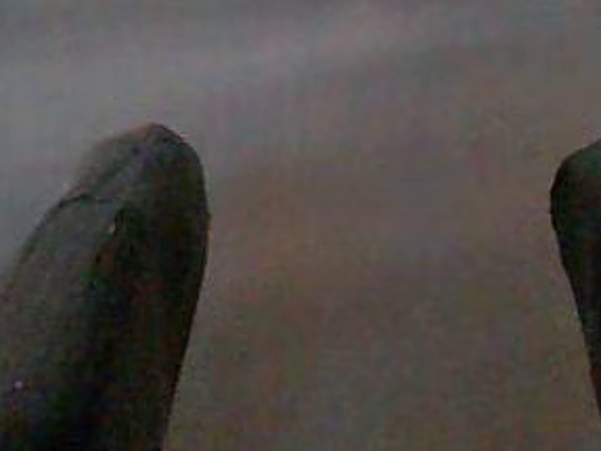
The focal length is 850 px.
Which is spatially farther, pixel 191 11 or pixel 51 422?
pixel 191 11

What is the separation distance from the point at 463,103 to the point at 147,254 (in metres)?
0.10

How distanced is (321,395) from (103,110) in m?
0.08

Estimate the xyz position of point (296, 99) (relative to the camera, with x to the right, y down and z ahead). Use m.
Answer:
(-0.001, -0.025, 0.165)

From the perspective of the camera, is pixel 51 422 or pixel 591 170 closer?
pixel 51 422

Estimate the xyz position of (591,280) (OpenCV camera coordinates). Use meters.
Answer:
(0.031, 0.006, 0.091)

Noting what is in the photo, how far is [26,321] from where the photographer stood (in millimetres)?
66

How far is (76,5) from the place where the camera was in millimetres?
198

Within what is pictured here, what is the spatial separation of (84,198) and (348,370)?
47 millimetres

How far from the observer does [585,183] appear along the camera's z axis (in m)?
0.09

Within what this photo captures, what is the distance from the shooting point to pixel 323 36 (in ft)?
0.60

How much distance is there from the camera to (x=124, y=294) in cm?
7.1

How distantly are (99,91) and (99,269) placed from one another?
109 millimetres

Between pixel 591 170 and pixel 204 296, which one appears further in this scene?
pixel 204 296

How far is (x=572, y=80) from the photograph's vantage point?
16.5cm

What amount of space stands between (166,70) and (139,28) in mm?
20

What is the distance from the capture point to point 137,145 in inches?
3.80

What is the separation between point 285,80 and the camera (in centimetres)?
17.0

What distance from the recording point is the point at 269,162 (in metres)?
0.15

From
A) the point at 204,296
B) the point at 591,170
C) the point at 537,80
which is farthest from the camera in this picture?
the point at 537,80

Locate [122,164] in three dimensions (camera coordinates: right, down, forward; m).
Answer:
(-0.019, -0.007, 0.091)

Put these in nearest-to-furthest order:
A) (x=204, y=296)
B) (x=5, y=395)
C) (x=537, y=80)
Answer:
1. (x=5, y=395)
2. (x=204, y=296)
3. (x=537, y=80)
